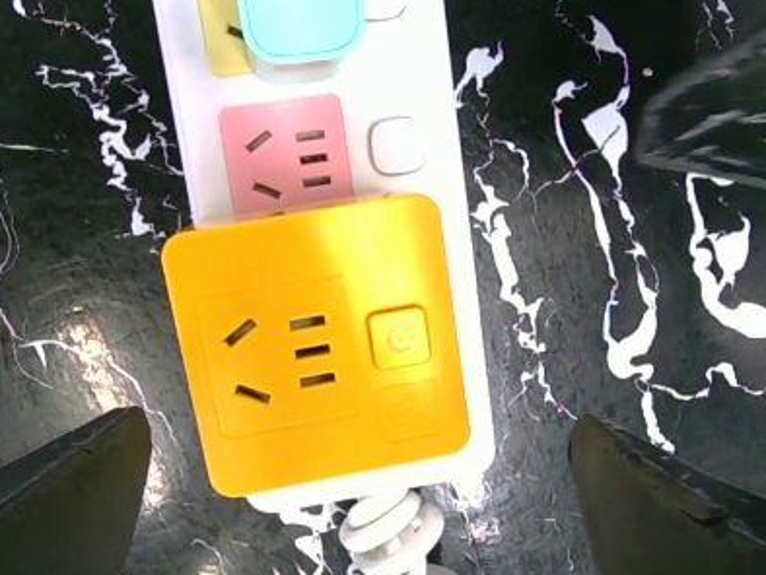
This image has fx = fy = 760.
**Question:** As pictured, are the gripper fingers to the right or the left of the free pink outlet?
**Answer:** right

**Question:** in the photo, does the free pink outlet have to go down or up to get to the yellow cube adapter?
**Answer:** down

**Question:** would the gripper's fingertips end up short of the free pink outlet after going 16 centimetres forward?
**Answer:** no

